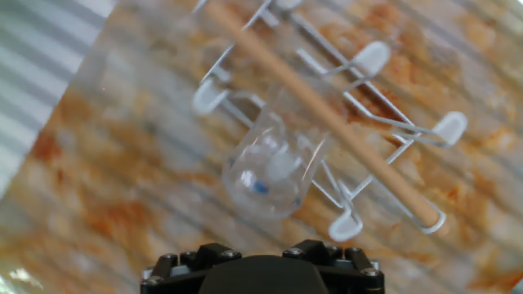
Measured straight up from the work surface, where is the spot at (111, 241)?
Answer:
0 mm
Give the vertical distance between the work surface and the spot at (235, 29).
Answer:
189 mm
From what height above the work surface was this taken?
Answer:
456 mm
